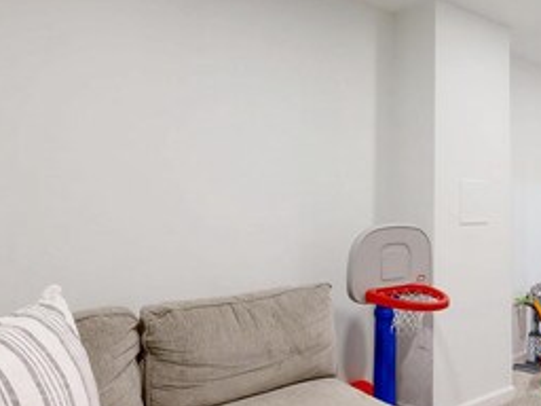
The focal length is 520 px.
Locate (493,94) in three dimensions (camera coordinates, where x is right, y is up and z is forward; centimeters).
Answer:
(148, 72, 319)

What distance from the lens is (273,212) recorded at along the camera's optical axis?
2779 millimetres

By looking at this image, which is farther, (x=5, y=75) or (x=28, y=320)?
(x=5, y=75)

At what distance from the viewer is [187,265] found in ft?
8.30

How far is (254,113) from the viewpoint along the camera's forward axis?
8.92 feet

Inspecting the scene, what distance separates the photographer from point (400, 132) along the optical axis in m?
3.14

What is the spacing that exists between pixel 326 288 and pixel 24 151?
1357 mm

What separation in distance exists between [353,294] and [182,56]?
1.41 meters

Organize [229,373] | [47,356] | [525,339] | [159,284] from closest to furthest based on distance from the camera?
1. [47,356]
2. [229,373]
3. [159,284]
4. [525,339]

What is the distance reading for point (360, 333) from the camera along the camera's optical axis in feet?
9.87

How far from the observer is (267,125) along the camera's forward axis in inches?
109

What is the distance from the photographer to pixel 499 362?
127 inches

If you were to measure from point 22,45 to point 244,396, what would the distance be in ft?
5.27

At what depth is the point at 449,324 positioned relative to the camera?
2.96m

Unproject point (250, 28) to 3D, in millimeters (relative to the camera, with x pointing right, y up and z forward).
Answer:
(-74, 891, 2704)

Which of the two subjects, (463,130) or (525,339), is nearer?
(463,130)

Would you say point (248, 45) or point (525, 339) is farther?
point (525, 339)

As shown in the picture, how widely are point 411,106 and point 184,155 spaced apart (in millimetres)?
1409

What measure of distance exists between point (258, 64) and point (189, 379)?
1.57m

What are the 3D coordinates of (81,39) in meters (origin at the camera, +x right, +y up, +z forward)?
(-0.74, 0.67, 2.31)

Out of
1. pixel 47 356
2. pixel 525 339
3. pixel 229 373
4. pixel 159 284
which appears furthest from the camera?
pixel 525 339

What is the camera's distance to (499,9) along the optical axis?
9.81ft

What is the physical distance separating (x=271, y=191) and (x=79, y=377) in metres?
1.44
